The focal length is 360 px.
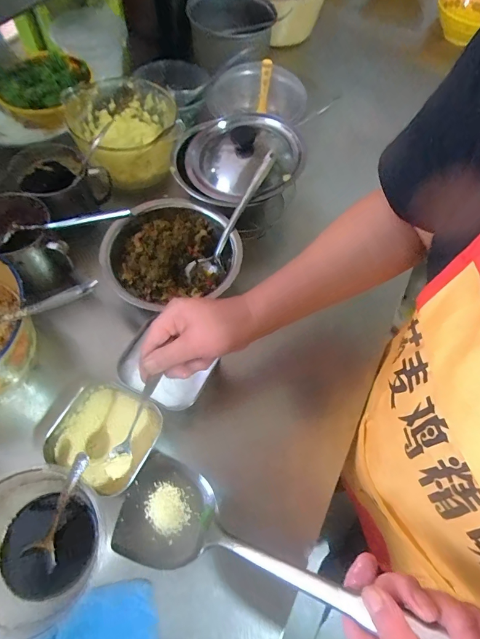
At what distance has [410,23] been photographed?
1.105 m

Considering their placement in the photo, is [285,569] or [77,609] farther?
[77,609]

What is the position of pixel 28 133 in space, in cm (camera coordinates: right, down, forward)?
(-39.6, -34.9, 68.1)

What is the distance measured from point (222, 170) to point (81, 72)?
0.375 m

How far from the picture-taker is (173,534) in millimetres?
357

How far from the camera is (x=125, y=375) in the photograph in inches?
17.68

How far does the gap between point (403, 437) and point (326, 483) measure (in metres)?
0.555

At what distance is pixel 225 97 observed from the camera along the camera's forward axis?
0.745m

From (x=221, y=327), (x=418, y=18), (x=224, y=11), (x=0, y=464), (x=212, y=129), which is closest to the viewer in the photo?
(x=221, y=327)

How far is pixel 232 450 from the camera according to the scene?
801 mm

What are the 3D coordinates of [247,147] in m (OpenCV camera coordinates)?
(0.011, -0.270, 0.571)

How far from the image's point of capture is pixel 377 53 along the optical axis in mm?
1111

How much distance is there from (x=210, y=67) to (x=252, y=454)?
0.870 m

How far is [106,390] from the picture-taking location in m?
0.456

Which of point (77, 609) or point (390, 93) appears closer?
point (77, 609)

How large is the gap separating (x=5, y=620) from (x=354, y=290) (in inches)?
18.20

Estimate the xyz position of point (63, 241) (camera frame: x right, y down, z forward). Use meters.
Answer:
(-0.233, -0.103, 0.481)

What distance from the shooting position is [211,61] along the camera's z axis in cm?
80.1

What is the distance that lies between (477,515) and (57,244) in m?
0.521

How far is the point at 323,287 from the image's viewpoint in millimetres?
384

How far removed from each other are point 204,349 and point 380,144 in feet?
4.173

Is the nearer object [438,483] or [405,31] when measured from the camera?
[438,483]

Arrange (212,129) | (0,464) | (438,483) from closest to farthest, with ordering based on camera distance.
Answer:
(438,483) → (0,464) → (212,129)
